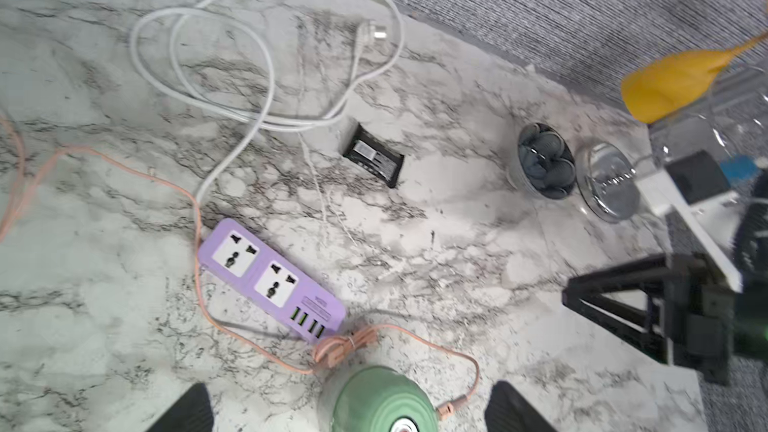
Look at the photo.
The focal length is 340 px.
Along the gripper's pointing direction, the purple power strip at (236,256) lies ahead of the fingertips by 213mm.
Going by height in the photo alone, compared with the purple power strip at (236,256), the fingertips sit lower.
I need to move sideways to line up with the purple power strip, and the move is 104mm left.
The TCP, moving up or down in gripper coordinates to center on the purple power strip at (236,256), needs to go 103mm down.
